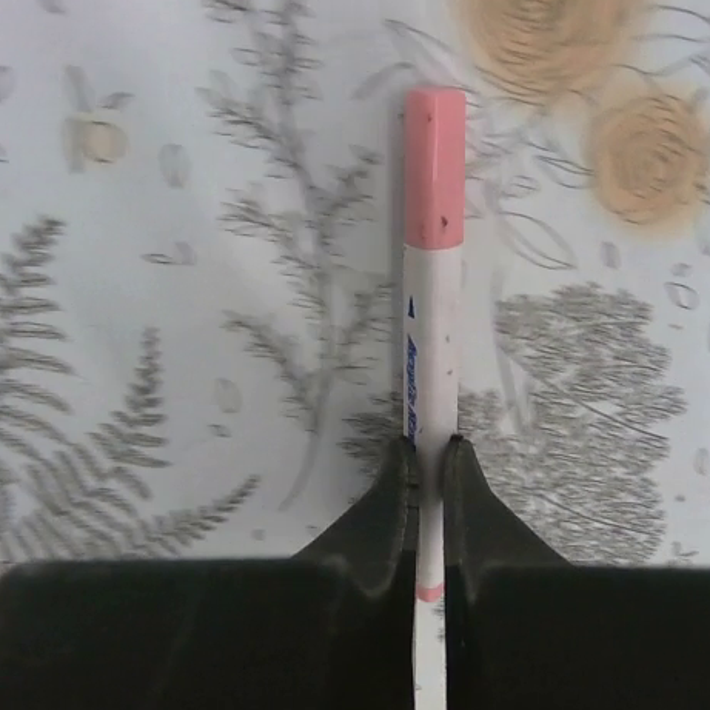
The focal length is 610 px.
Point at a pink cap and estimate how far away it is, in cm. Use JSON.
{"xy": [435, 110], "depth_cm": 11.8}
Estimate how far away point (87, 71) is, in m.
0.114
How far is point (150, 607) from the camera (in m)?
0.033
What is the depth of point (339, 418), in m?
0.147
